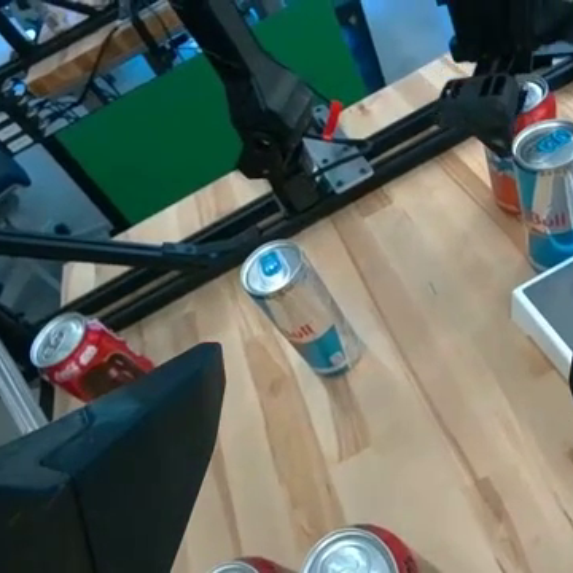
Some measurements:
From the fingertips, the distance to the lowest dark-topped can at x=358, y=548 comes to 19 cm.
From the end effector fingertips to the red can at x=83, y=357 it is 41 cm.
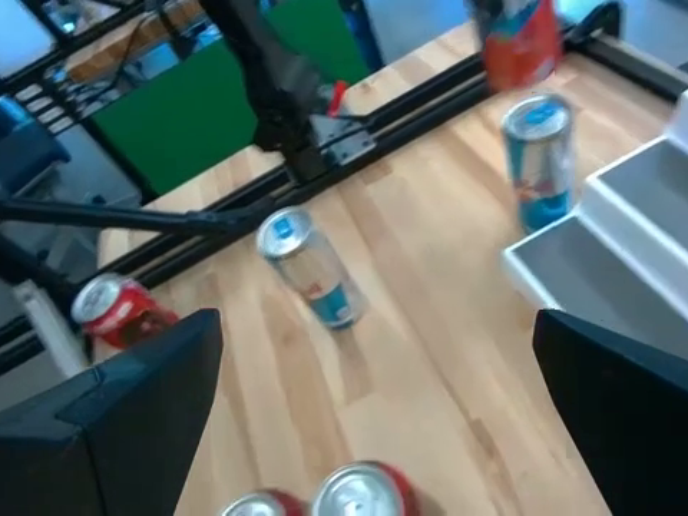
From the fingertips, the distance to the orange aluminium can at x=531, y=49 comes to 36 cm.
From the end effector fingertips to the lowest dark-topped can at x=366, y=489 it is 19 cm.
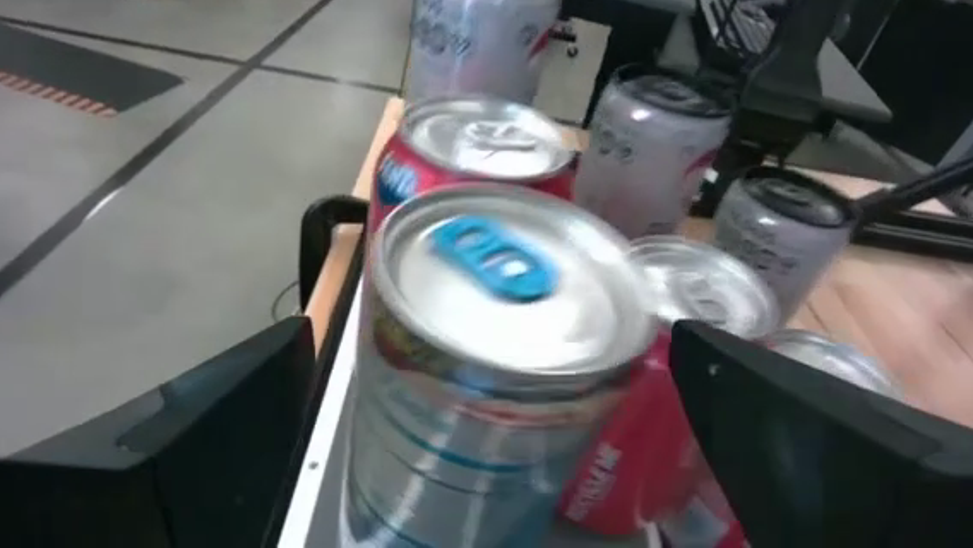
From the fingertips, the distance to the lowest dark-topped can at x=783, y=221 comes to 20 cm.
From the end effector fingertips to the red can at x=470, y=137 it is 8 cm.
